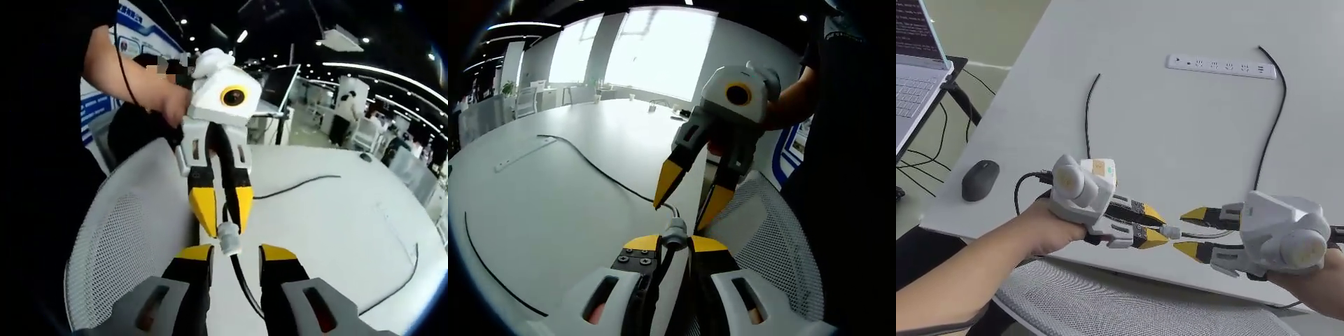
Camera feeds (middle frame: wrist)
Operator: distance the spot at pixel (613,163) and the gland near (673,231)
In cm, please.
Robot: approximately 37.9 centimetres
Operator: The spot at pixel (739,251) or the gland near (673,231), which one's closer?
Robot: the gland near (673,231)
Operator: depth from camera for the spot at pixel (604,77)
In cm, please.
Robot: approximately 245.0 centimetres
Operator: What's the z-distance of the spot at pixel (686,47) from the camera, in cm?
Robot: approximately 191.6 centimetres
